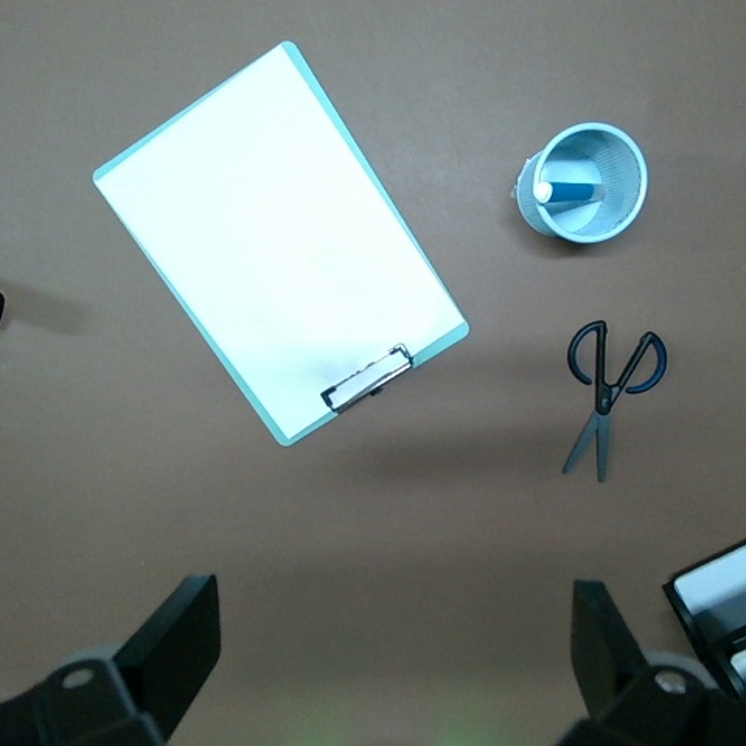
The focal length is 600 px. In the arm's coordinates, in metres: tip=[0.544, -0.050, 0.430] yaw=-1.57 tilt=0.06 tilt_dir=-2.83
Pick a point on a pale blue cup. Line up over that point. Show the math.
Pale blue cup: pixel (583, 187)
Going straight down, the gripper lands at: (417, 362)
Offset right in the picture: about 0.143 m
Offset up in the picture: about 0.156 m
Picture right, in the arm's axes = (cos(yaw), sin(yaw)) = (cos(-1.57), sin(-1.57)) = (0.001, -1.000)
Picture up, in the arm's axes = (-sin(yaw), cos(yaw)) = (1.000, 0.001)
Move = offset right * picture right + offset up * picture up = 0.143 * (0.001, -1.000) + 0.156 * (1.000, 0.001) = (0.156, -0.143) m
Goal = tip + move = (0.544, -0.050) + (0.156, -0.143) = (0.700, -0.193) m
Distance to move = sqrt(0.156^2 + (-0.143)^2) = 0.212 m
Lined up before moving (within 0.02 m)? 0.212 >= 0.02, so no
